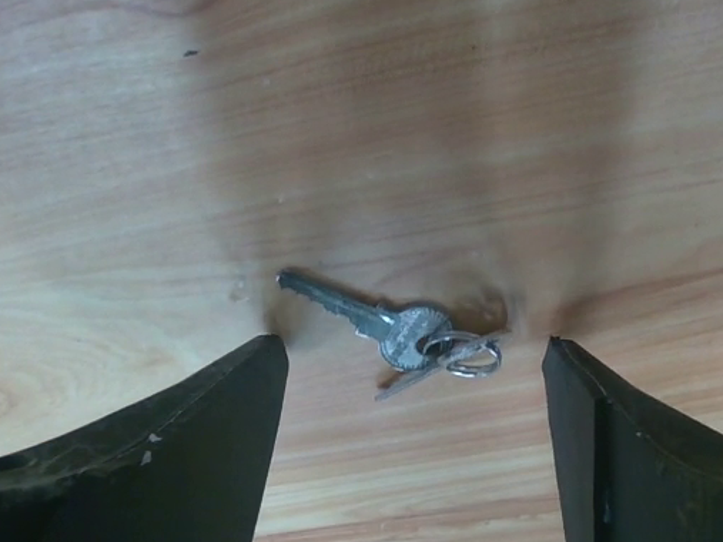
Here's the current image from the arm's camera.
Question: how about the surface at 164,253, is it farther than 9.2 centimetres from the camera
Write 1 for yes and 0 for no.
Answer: 1

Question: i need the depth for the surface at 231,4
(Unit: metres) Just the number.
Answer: 0.100

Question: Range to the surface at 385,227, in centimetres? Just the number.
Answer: 12.9

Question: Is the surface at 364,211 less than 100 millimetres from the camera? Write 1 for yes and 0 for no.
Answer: 0

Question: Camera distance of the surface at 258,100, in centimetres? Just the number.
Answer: 11.1

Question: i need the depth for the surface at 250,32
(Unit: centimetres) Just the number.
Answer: 10.3

